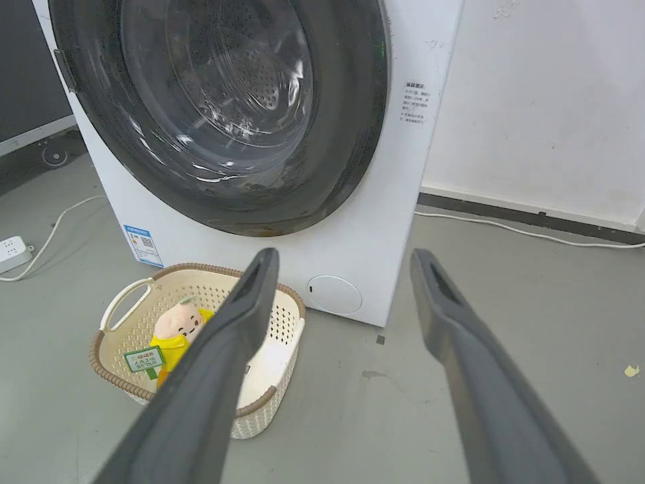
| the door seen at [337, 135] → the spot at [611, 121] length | 79.7 cm. |
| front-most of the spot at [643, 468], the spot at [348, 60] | The spot at [348, 60]. |
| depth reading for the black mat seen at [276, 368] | Not in view. |
